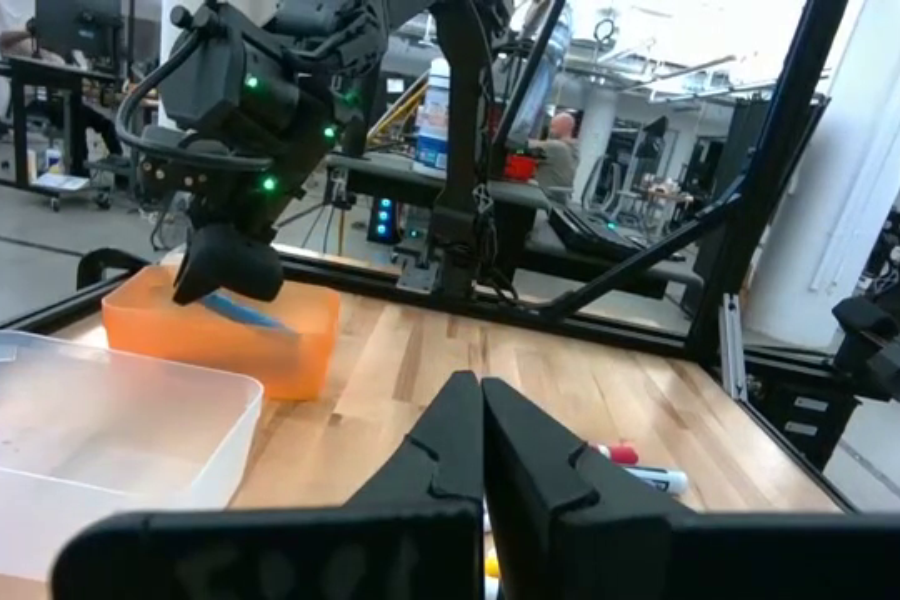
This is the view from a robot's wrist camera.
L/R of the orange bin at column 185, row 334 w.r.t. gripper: left
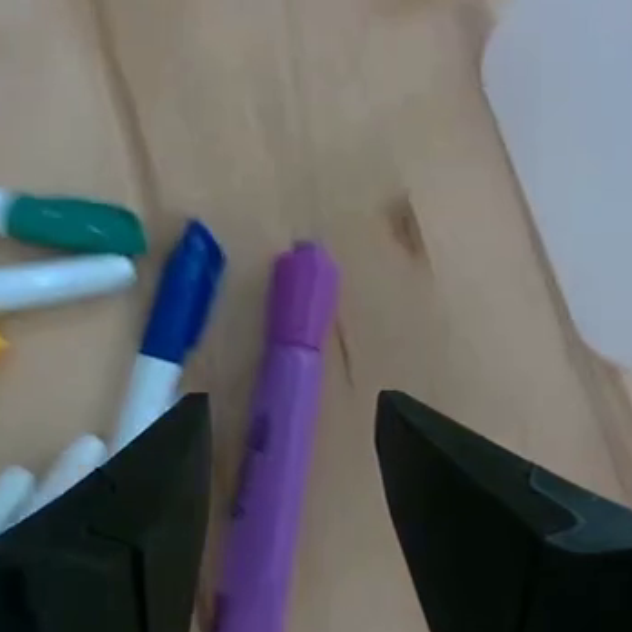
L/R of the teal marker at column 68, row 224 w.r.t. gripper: left
